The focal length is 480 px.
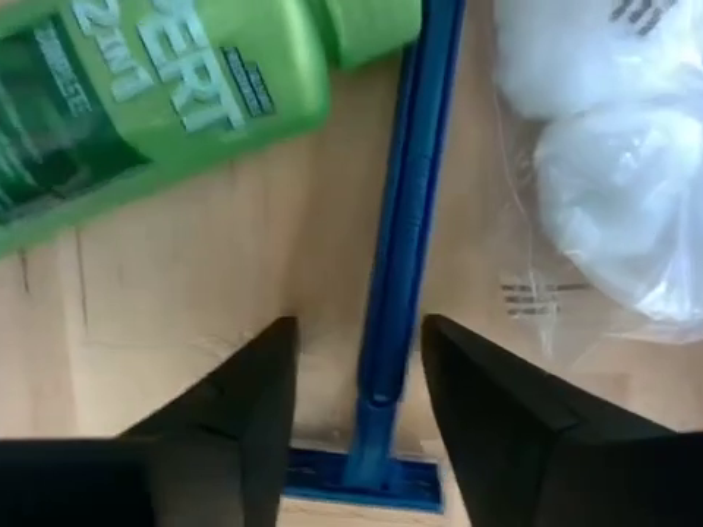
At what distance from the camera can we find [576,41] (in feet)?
0.270

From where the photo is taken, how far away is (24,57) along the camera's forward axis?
67 mm

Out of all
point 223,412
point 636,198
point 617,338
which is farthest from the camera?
point 617,338

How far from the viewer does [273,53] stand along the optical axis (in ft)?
0.243

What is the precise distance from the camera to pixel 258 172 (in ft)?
0.322

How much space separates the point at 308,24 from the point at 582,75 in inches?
1.88

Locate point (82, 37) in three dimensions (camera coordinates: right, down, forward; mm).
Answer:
(-39, -33, 66)

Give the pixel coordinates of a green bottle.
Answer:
(109, 119)

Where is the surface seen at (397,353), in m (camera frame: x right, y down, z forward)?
(0.009, 0.018, 0.099)

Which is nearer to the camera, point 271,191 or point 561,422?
point 561,422

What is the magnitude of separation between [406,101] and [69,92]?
0.057 m

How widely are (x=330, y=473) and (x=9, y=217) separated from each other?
0.082m

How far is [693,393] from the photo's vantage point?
11.7 cm

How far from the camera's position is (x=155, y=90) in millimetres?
68

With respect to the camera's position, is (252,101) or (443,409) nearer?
(252,101)

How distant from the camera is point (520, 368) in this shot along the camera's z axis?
82mm

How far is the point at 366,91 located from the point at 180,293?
5.8cm

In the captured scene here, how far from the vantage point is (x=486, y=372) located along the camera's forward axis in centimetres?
8.2
